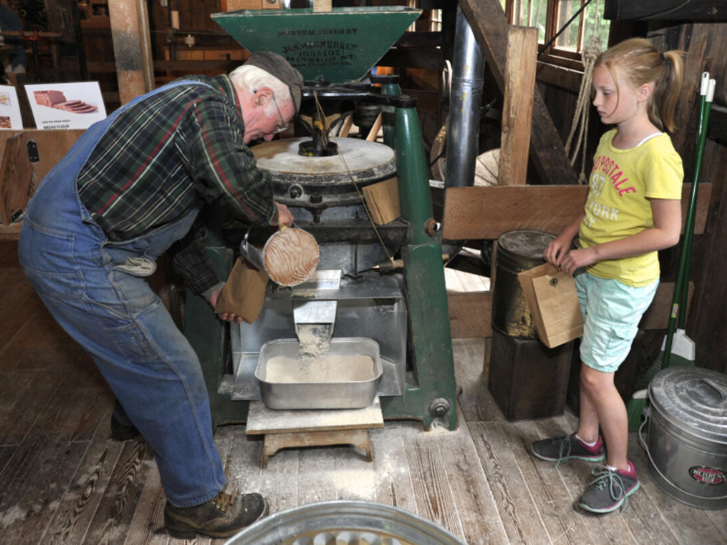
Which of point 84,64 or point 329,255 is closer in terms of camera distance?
point 329,255

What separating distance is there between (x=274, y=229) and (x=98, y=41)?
928cm

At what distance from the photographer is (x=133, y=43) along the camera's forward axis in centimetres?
234

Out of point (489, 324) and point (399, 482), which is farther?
point (489, 324)

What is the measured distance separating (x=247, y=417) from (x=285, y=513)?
130cm

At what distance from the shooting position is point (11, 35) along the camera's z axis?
6.36m

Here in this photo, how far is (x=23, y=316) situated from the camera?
11.7 feet

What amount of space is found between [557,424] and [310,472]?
1036 millimetres

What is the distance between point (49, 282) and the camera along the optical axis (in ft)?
5.51

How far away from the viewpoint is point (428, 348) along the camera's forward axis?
2501mm

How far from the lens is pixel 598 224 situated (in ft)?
6.65

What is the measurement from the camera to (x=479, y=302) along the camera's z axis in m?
3.06

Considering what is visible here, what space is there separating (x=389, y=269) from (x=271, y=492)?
2.96 feet

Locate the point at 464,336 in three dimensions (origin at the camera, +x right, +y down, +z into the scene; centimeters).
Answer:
(49, 31, 314)

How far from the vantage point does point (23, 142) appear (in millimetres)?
2593

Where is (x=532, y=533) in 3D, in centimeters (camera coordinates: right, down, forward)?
(55, 84, 209)

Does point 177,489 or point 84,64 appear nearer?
point 177,489

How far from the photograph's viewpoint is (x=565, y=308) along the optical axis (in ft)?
7.26

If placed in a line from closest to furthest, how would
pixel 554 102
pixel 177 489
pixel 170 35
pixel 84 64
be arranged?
pixel 177 489, pixel 554 102, pixel 84 64, pixel 170 35

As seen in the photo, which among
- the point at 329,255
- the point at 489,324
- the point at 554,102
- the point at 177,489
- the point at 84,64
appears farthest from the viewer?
the point at 84,64

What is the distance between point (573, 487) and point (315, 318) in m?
1.10

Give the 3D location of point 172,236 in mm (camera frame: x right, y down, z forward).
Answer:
(-538, -100, 1827)

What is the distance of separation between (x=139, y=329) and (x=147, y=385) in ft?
0.67
